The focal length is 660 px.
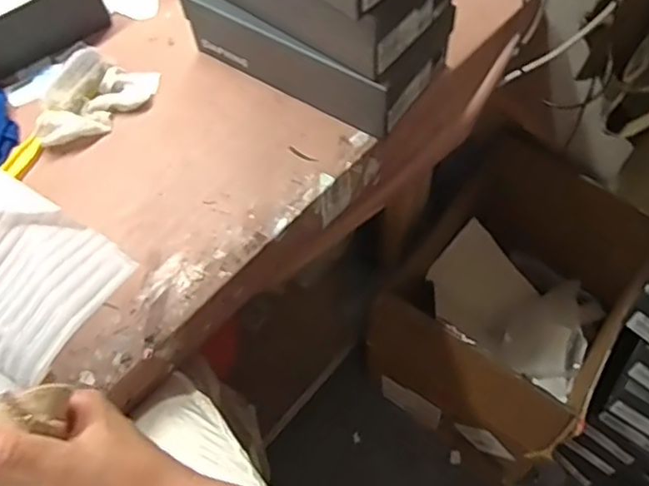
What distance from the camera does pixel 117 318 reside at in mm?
682

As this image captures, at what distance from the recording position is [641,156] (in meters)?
0.811

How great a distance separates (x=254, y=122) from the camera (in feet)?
2.631

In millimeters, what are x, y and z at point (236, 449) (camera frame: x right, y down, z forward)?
(-86, 204, 663)

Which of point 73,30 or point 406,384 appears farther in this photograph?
point 406,384

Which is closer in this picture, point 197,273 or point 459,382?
point 197,273

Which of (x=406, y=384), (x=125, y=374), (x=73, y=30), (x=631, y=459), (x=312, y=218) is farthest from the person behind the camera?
(x=406, y=384)

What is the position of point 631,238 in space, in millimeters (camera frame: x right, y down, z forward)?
(670, -10, 1402)

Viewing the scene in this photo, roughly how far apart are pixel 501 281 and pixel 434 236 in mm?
238

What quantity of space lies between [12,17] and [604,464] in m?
1.120

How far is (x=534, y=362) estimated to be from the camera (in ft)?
3.807

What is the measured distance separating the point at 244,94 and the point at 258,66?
0.040 metres

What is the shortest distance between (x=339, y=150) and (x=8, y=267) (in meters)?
0.370

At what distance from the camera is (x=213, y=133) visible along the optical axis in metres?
0.797

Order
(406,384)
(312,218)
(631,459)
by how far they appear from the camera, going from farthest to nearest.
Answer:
(406,384) > (631,459) > (312,218)

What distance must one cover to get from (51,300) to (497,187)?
1156 mm

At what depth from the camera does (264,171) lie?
76.3 centimetres

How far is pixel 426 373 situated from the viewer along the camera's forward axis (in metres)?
1.121

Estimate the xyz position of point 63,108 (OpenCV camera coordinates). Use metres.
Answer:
(-0.316, -0.164, 0.803)

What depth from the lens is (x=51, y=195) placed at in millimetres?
769

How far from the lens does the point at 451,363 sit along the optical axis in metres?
1.022

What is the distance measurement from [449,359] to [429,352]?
0.161 ft

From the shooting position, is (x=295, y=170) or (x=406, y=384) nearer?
(x=295, y=170)
